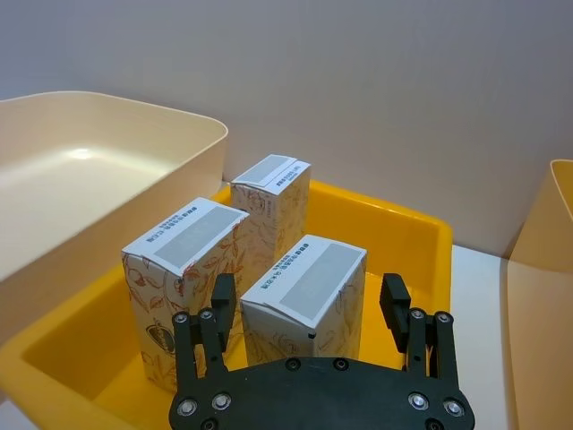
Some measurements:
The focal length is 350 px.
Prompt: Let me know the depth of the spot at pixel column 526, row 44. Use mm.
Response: 291 mm

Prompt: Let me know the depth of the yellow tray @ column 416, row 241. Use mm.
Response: 290 mm

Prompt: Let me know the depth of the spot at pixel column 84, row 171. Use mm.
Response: 429 mm

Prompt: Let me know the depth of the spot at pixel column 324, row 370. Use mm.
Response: 119 mm

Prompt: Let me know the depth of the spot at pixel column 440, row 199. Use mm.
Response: 377 mm

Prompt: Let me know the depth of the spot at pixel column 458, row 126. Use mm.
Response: 338 mm

